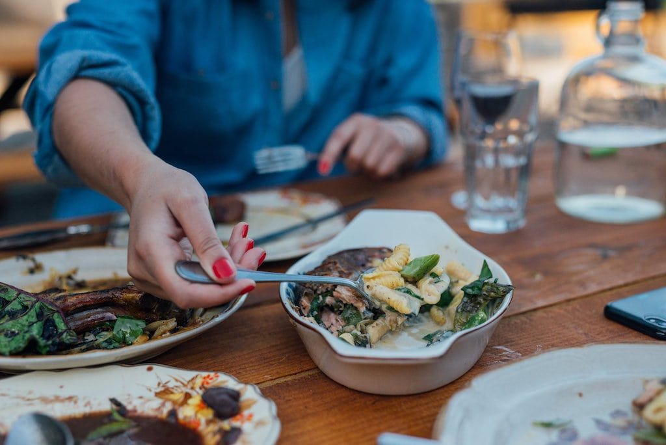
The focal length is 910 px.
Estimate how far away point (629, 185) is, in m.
0.979
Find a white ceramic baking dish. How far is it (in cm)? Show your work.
Location: (410, 352)
Opposite edges: (378, 391), (419, 212)
Size in the image = sqrt((419 - 378)**2 + (391 - 212)**2) = 184 px
Actual size ~ 12.5 cm
Distance from the camera = focal length * actual size / size in the image = 910 * 12.5 / 184 = 61.8 cm
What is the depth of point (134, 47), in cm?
94.3
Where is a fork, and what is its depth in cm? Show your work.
Location: (272, 276)
Opposite edges: (175, 269), (376, 300)
Size in the image = sqrt((376 - 175)**2 + (300 - 269)**2) = 203 px
Actual size ~ 13.8 cm
Distance from the camera = focal length * actual size / size in the image = 910 * 13.8 / 203 = 61.9 cm
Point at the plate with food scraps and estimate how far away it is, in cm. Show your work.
Location: (269, 220)
Opposite edges: (109, 232), (345, 218)
Size in the image = sqrt((345 - 109)**2 + (232 - 218)**2) = 236 px
Actual size ~ 24.2 cm
Distance from the camera = focal length * actual size / size in the image = 910 * 24.2 / 236 = 93.3 cm
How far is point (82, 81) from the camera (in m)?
0.848
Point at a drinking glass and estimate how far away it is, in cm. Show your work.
Location: (480, 66)
Opposite edges: (451, 202), (490, 33)
Size in the image = sqrt((490 - 451)**2 + (202 - 33)**2) = 173 px
Actual size ~ 21.2 cm
Distance from the camera = focal length * actual size / size in the image = 910 * 21.2 / 173 = 111.5 cm
